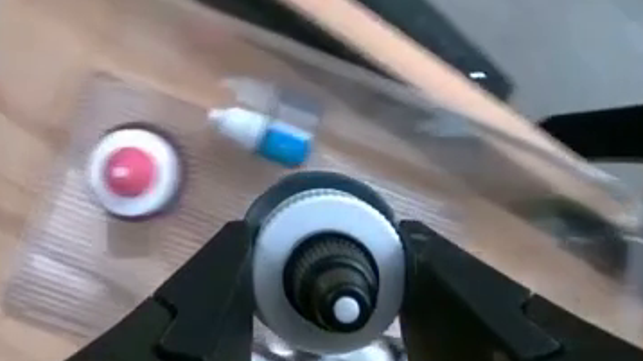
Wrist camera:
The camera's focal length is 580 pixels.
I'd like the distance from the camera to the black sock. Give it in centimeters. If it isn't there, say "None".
None

Camera distance of point column 424, row 345? Give it in centimeters.
8.9 cm

dist point column 225, row 83 to the red-topped bottle at column 133, row 171? Give it in centimeters. If it isn't there, say "None".
11.6 cm

